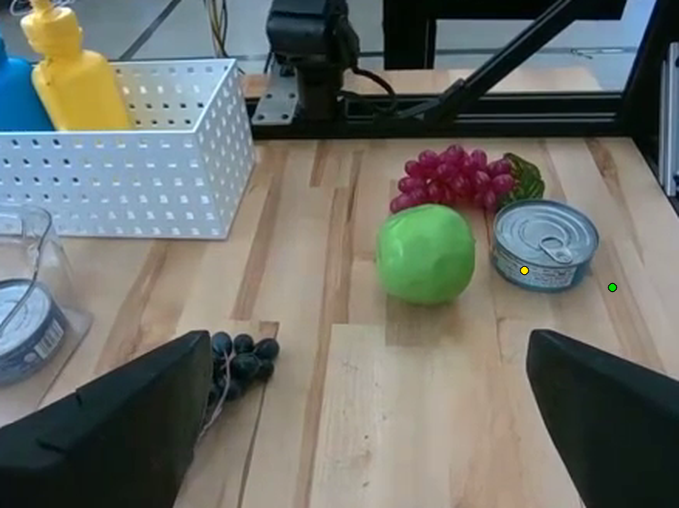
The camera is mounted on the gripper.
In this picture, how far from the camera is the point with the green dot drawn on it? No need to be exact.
About 42 cm.
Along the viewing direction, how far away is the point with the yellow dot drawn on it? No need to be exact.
About 42 cm.
